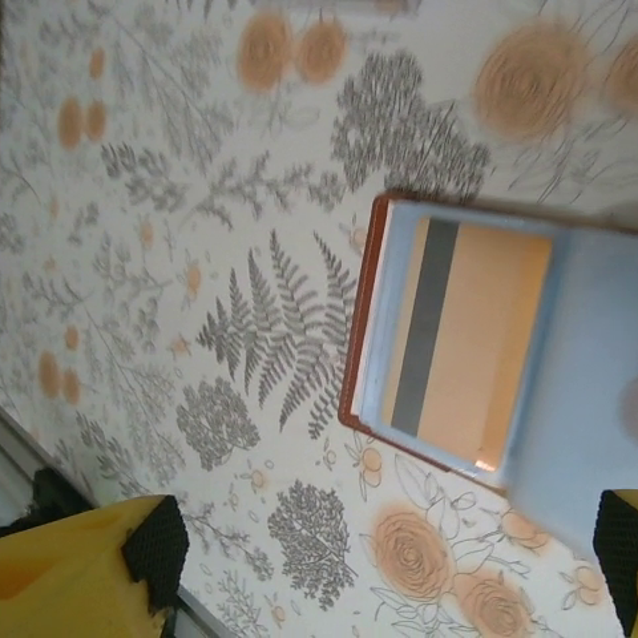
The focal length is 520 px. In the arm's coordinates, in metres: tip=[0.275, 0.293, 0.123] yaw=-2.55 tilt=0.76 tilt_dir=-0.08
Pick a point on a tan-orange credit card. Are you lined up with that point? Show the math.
Tan-orange credit card: pixel (476, 332)
Spot straight below the gripper: (556, 427)
Gap right in the picture ≈ -0.030 m
Gap up in the picture ≈ 0.030 m
Picture right, in the arm's axes = (cos(yaw), sin(yaw)) = (cos(-2.55), sin(-2.55)) = (-0.830, -0.558)
Picture up, in the arm's axes = (-sin(yaw), cos(yaw)) = (0.558, -0.830)
Move = gap right * picture right + gap up * picture up = -0.030 * (-0.830, -0.558) + 0.030 * (0.558, -0.830) = (0.042, -0.008) m
New position = tip + move = (0.275, 0.293) + (0.042, -0.008) = (0.317, 0.285) m
Distance to move = sqrt(0.042^2 + (-0.008)^2) = 0.043 m
Lined up (within 0.02 m)? 0.043 >= 0.02, so no
